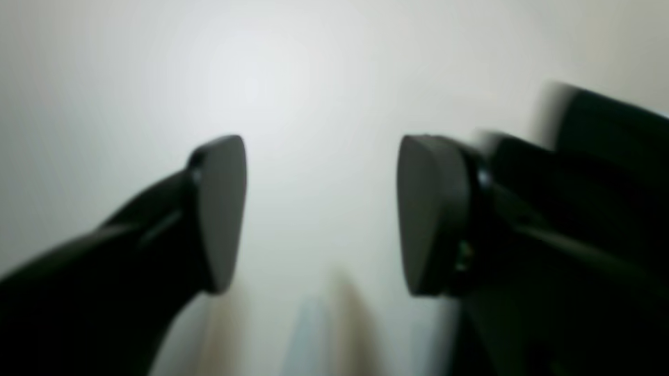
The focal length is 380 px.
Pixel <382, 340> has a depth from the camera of 7.5 inches.
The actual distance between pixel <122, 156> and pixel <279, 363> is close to 5.0 inches.
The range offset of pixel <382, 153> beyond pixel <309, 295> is 1.2 inches.
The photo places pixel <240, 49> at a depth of 8.4 inches.
